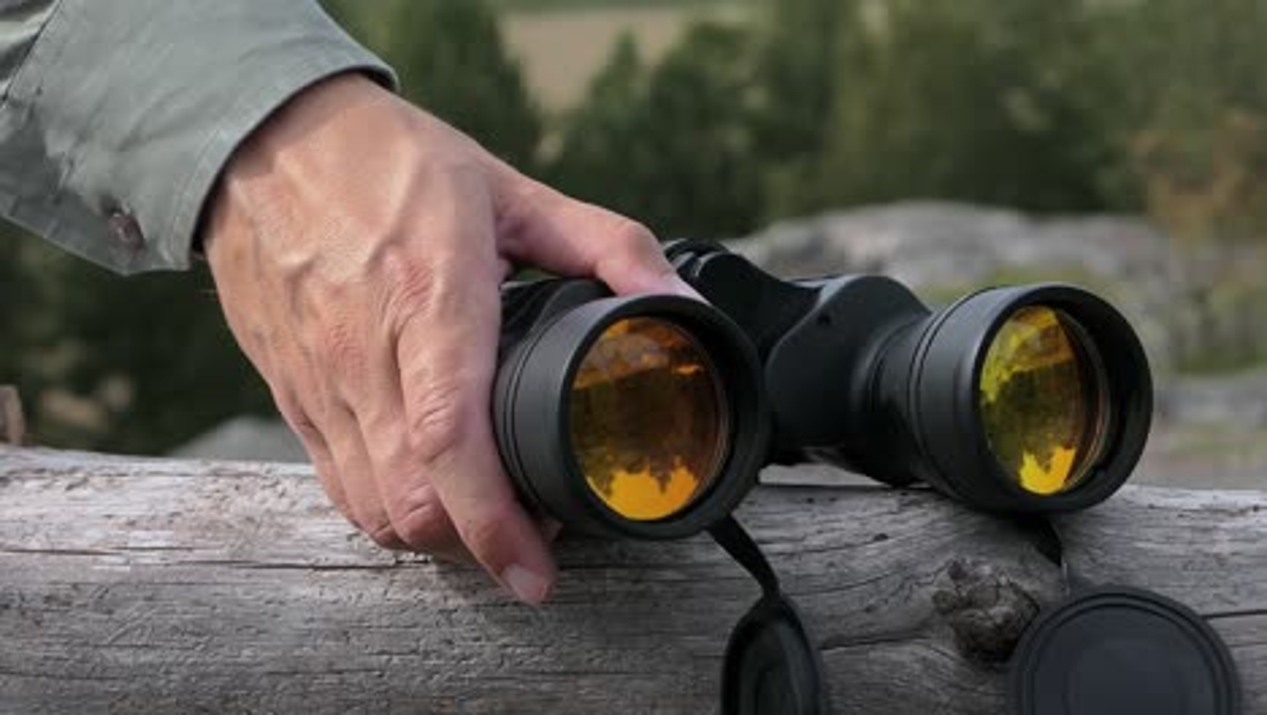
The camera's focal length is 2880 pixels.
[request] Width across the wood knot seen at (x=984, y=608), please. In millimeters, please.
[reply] 27 millimeters or so.
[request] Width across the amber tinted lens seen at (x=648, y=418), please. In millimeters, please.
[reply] 49 millimeters or so.
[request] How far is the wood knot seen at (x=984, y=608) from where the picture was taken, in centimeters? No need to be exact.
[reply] Roughly 73 centimeters.
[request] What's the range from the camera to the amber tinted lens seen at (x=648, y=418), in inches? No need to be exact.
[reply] 28 inches, roughly.
